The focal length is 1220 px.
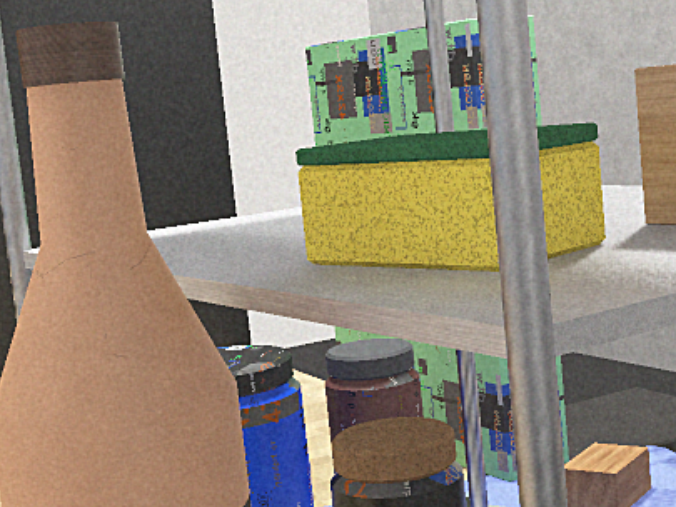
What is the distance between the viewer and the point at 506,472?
2.732 ft

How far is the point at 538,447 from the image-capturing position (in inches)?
11.03

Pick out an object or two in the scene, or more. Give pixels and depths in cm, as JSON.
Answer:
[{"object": "bottle", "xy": [114, 399], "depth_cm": 35.1}]

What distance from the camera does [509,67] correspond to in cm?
26.9

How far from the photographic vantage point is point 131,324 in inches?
14.14

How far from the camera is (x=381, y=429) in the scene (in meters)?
0.560

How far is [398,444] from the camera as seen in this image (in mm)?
534

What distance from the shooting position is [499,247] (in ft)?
0.912

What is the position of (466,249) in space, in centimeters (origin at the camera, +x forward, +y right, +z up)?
(37.8, 4.0, 0.1)

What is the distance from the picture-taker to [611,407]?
2.126 meters
